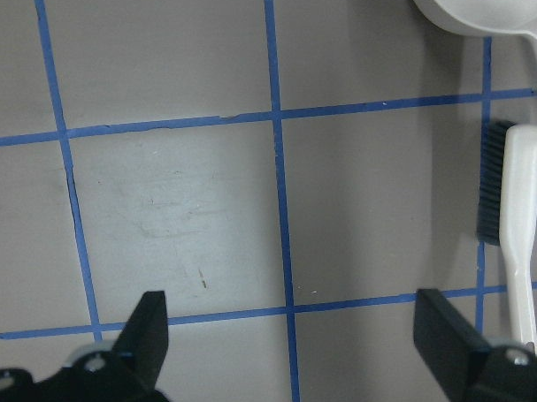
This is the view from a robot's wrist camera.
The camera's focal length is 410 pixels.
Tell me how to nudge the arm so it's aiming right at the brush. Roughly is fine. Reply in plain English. Pointing the fingers straight at the brush calls for a shift of 0.24 metres right and 0.00 metres up.
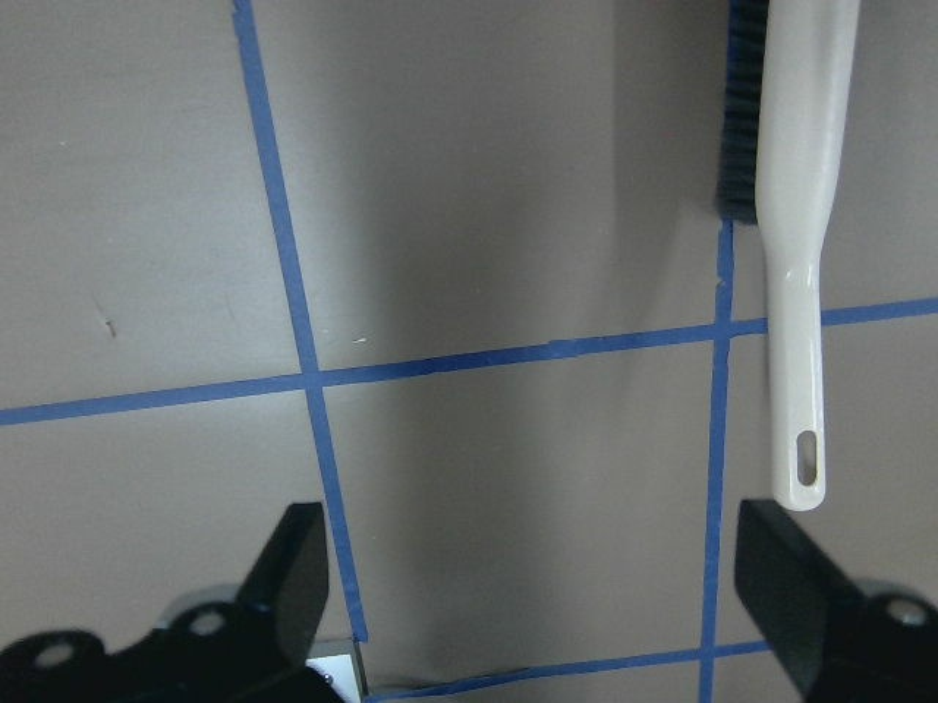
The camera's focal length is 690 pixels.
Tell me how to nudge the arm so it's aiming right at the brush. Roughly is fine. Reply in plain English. Pointing the fingers straight at the brush calls for a shift of 0.12 metres right and 0.13 metres up.
